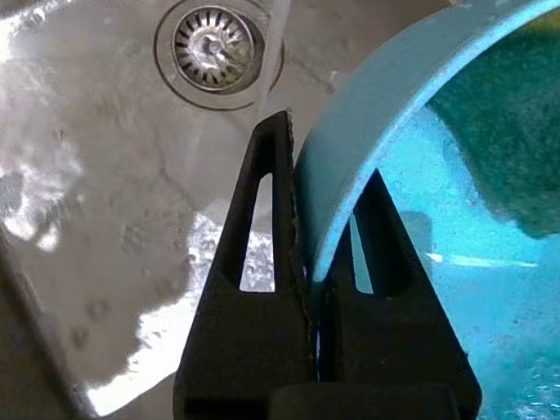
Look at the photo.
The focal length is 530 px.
> What does the round drain strainer at x=212, y=41 measure across (cm)? Just the number.
7.1
> How far does the camera sit from the round drain strainer at x=212, y=41 (cm)? Just the number.
47.1
